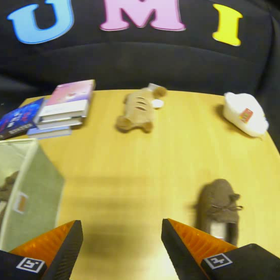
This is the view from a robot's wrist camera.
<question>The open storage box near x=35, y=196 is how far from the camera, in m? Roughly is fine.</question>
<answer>0.26 m.</answer>
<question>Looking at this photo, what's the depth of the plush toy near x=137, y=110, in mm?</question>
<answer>513 mm.</answer>
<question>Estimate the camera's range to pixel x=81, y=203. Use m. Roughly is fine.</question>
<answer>0.35 m.</answer>
